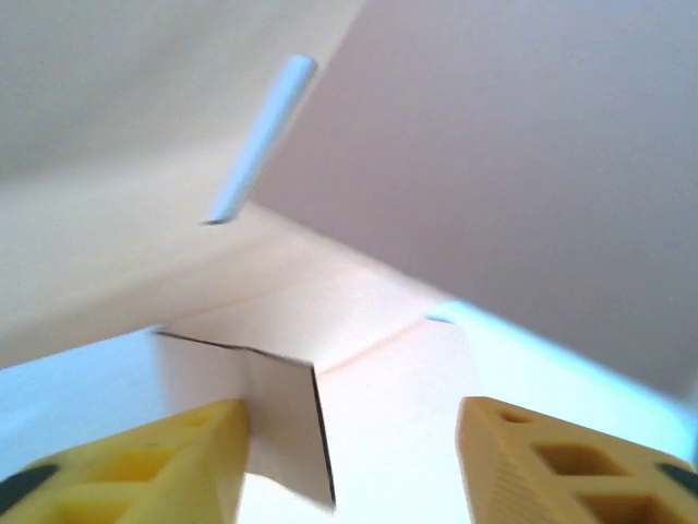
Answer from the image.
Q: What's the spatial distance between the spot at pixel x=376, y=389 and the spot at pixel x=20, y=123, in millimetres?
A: 175 mm
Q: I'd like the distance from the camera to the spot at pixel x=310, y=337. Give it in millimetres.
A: 188 mm
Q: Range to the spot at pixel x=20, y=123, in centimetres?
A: 14.7 cm
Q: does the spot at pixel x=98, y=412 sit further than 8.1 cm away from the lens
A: yes
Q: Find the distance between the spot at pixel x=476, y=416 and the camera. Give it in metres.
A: 0.082 m
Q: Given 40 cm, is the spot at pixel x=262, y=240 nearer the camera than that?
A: yes
